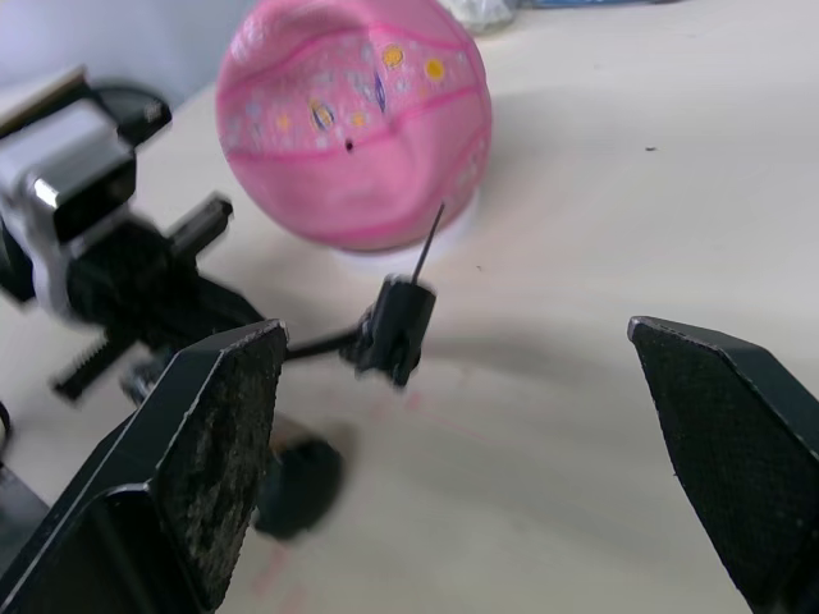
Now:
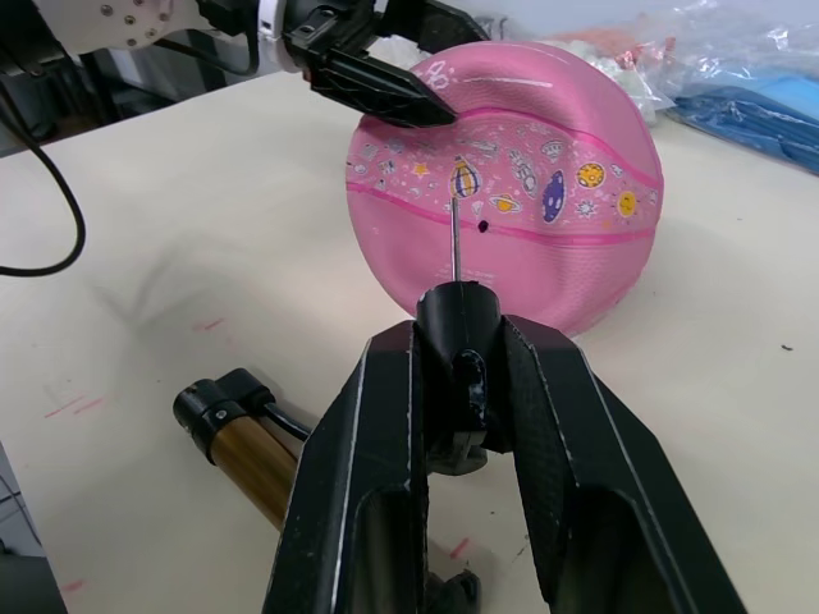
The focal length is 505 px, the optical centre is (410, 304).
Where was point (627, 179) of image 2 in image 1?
[426, 49]
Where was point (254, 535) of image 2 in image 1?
hidden
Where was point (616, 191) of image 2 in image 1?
[419, 61]
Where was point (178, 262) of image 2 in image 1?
hidden
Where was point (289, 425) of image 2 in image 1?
hidden
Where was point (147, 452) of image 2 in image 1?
hidden
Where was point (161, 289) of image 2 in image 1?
hidden
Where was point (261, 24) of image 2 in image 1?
moved
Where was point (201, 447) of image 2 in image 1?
hidden
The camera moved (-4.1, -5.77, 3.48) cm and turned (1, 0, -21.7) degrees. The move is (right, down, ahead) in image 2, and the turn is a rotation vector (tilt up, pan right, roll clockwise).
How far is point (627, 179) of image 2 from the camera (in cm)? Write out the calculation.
In image 1: (426, 49)
Lens distortion: small
Without the rotation = (426, 49) rotated by (-1, 0, 21.7) degrees = (517, 83)
Disparity in x = 517 - 627 = -110 px
Pixels from centre = 517 - 410 = 107 px
Depth = (focal length × move right - pixels from centre × move ahead) / disparity = (505 × (-4.1) - 107 × 3.48) / (-110) = (-2070.5 - 372.36) / (-110) = -2442.86 / (-110) = 22.2 cm
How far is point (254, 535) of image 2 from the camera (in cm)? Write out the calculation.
In image 1: hidden, so can't triangulate
Depth ≈ 23.0 cm
